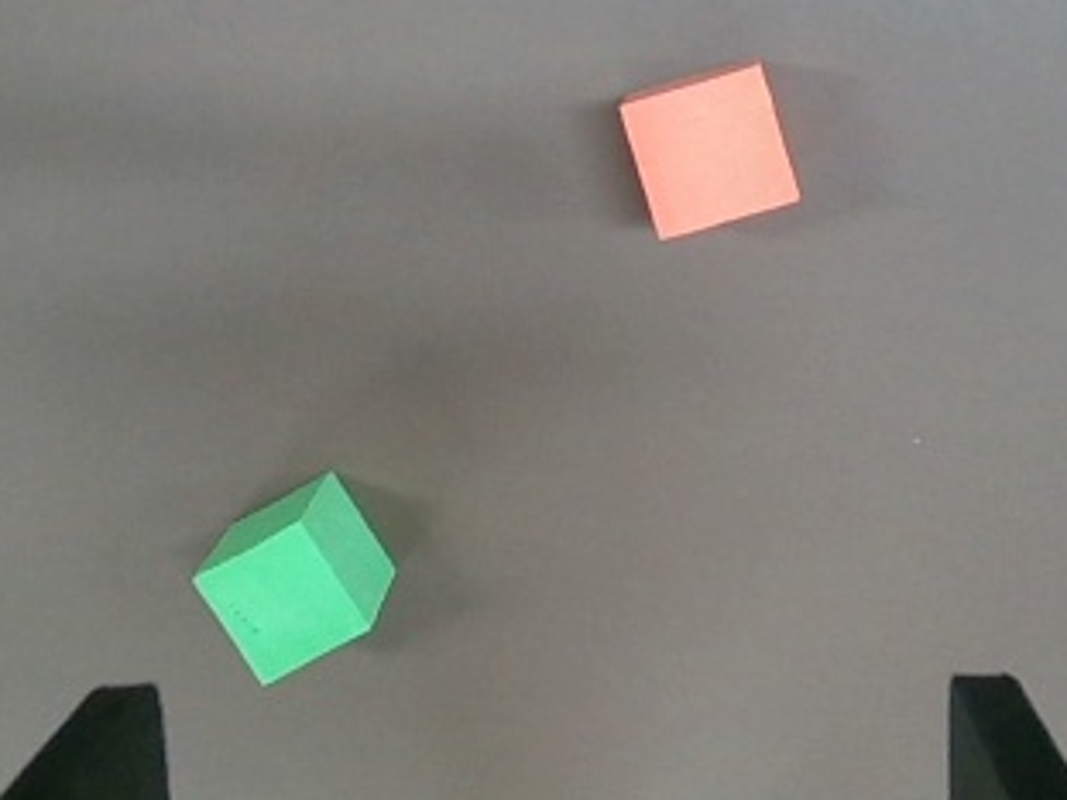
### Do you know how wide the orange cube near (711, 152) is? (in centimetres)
6.0 cm

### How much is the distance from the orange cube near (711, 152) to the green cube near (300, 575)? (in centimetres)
26.6 cm

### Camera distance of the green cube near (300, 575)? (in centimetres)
59.9 cm

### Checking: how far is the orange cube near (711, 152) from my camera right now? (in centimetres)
55.8 cm

